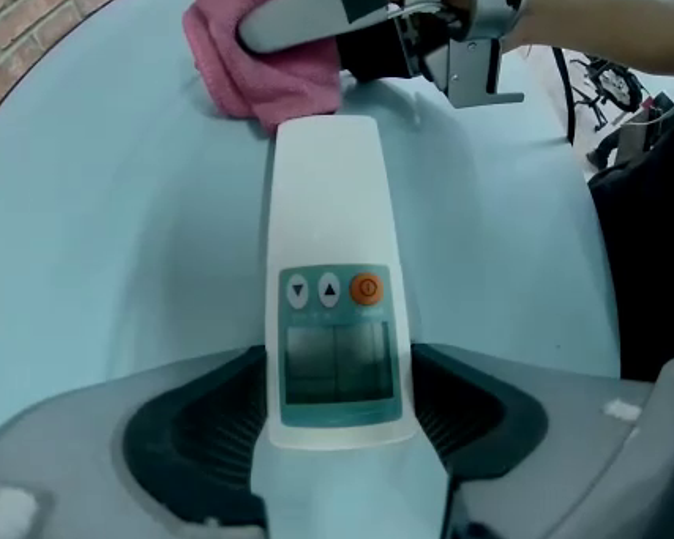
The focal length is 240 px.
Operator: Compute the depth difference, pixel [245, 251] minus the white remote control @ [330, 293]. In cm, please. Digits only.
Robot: 2.2
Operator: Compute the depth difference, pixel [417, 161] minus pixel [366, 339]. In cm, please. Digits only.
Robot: 5.0
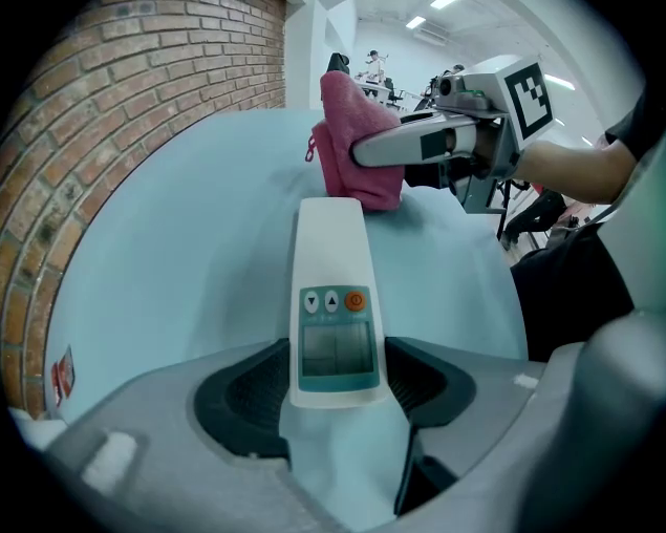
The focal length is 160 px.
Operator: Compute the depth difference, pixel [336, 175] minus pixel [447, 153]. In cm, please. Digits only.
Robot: 4.3
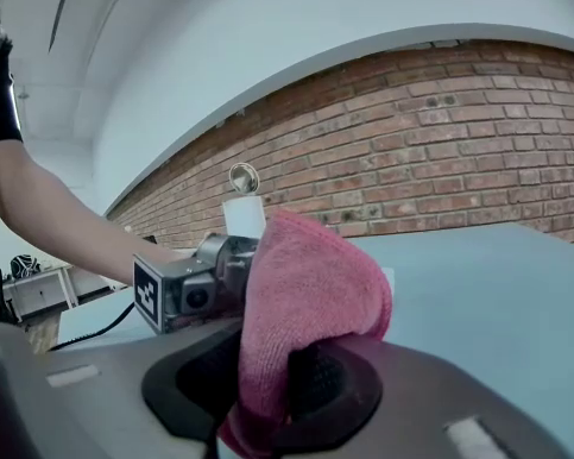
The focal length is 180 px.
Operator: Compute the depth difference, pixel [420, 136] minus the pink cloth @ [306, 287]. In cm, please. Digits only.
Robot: 41.3
